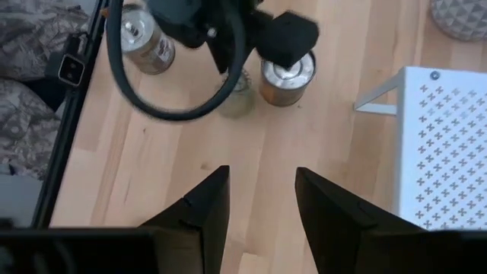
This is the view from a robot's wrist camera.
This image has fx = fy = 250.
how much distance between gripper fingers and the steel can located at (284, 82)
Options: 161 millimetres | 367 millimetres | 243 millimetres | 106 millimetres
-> 243 millimetres
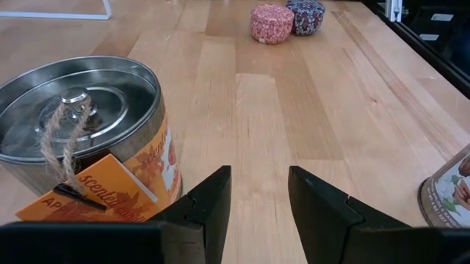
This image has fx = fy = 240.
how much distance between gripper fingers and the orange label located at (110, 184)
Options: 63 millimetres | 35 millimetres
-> 63 millimetres
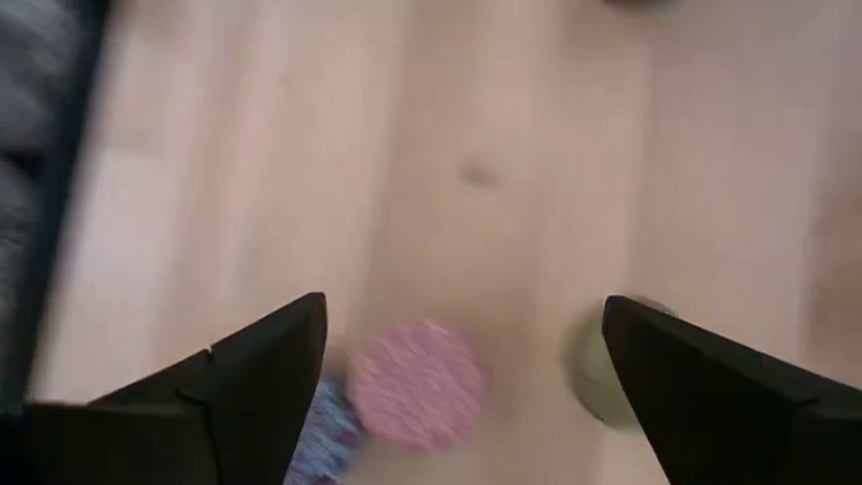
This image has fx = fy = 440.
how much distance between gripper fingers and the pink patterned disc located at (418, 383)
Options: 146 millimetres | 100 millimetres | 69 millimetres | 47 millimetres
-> 100 millimetres
